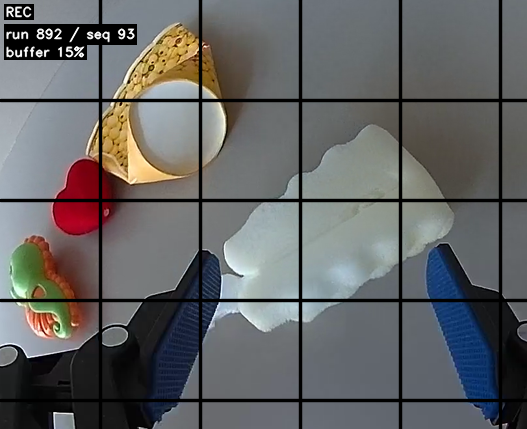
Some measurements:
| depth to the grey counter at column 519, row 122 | 14.3 centimetres |
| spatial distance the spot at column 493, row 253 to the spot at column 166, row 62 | 20.4 centimetres |
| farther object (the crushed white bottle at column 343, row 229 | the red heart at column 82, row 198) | the red heart |
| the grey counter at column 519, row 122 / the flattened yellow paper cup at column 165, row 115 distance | 16.4 centimetres |
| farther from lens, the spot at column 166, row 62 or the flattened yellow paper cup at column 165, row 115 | the spot at column 166, row 62 |
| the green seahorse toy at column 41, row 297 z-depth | 21.5 centimetres |
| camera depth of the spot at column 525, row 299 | 12.8 centimetres |
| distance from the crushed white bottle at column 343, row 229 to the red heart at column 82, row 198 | 16.0 centimetres |
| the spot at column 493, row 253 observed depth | 13.8 centimetres |
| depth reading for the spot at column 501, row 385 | 6.4 centimetres |
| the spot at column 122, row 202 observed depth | 23.2 centimetres |
